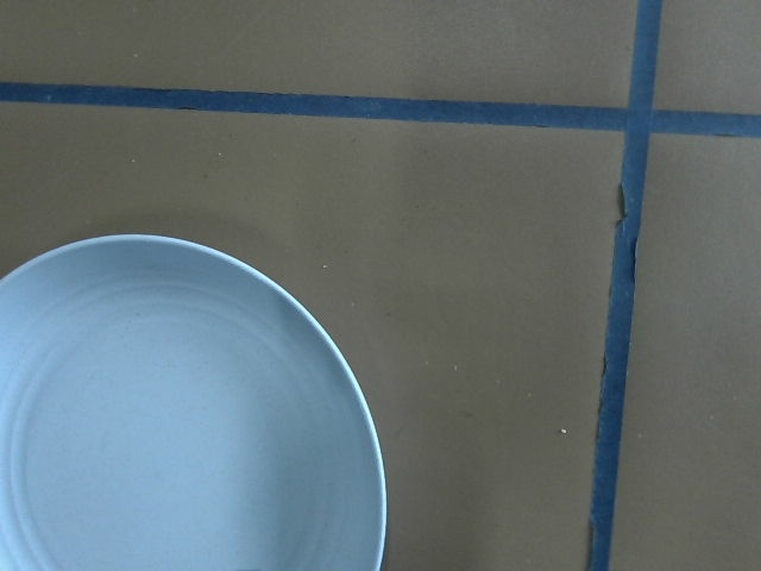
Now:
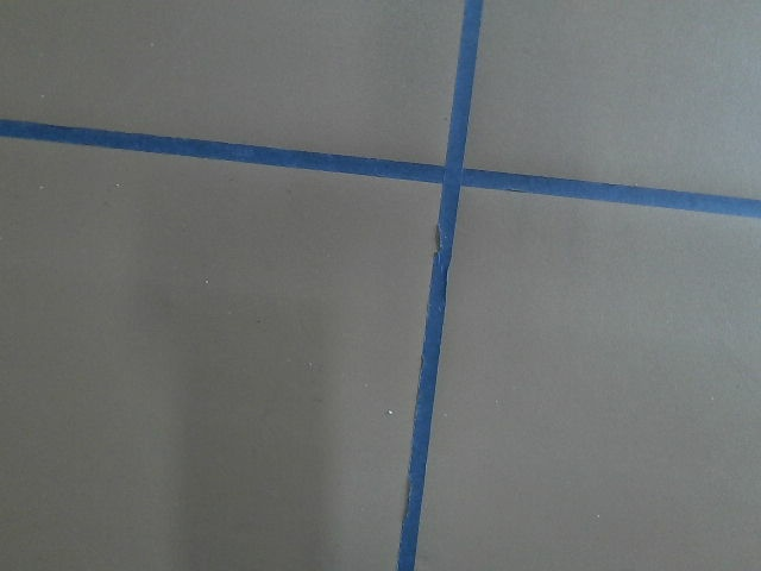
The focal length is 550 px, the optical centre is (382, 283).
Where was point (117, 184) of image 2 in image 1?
[219, 154]
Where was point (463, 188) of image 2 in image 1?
[653, 135]
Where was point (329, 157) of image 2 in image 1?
[476, 106]
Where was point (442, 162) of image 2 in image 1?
[625, 103]
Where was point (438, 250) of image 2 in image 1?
[622, 217]
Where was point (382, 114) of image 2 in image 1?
[543, 48]
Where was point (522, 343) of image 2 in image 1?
[744, 337]
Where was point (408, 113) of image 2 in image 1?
[577, 44]
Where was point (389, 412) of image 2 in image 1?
[562, 431]
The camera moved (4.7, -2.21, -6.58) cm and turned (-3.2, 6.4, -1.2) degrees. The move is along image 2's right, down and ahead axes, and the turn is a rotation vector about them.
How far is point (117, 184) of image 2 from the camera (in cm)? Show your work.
Same point in image 1: (219, 154)
Lens distortion: small
Corrected for the turn = (219, 154) rotated by (3.2, -6.4, 1.2) degrees = (150, 111)
Disparity in y = 111 - 184 = -73 px
Pixels from centre = 111 - 283 = -172 px
Depth = (focal length * move down - pixels from centre * move ahead) / disparity = (550 * (-2.21) - (-172) * (-6.58)) / (-73) = (-1215.5 - 1131.76) / (-73) = -2347.26 / (-73) = 32.2 cm
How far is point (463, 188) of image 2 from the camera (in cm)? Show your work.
Same point in image 1: (653, 135)
Lens distortion: small
Corrected for the turn = (653, 135) rotated by (3.2, -6.4, 1.2) degrees = (587, 114)
Disparity in x = 587 - 463 = 124 px
Pixels from centre = 587 - 382 = 205 px
Depth = (focal length * move right - pixels from centre * move ahead) / disparity = (550 * 4.7 - 205 * (-6.58)) / 124 = (2585 - (-1348.9)) / 124 = 3933.9 / 124 = 31.7 cm
